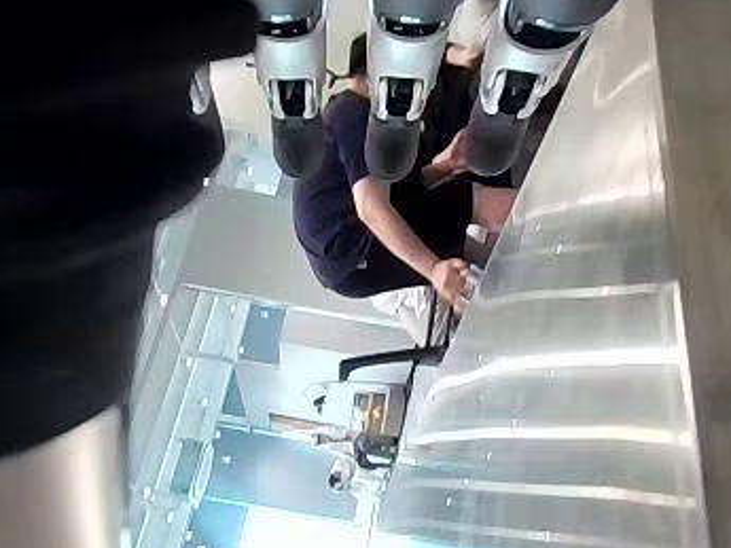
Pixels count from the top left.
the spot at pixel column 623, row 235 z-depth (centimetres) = 12.8
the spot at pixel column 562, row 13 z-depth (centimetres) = 11.3
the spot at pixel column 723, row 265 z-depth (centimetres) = 10.4
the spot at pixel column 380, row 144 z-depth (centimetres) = 19.3
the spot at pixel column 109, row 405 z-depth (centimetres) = 6.5
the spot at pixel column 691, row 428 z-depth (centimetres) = 9.4
